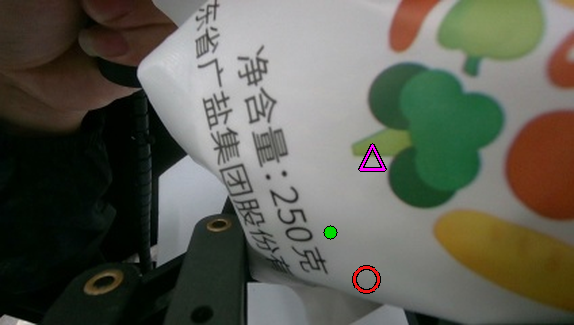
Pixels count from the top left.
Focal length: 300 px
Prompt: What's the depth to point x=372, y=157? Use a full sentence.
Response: Point x=372, y=157 lies at roughly 5.4cm from the camera.

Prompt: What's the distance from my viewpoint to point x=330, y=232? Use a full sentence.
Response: As far as I can tell, point x=330, y=232 is 6.2cm from the camera.

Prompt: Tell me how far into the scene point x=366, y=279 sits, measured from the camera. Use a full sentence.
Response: Point x=366, y=279 sits 6.3cm from the camera.

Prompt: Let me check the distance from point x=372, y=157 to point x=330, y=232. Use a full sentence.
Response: The straight-line distance between point x=372, y=157 and point x=330, y=232 is 1.9cm.

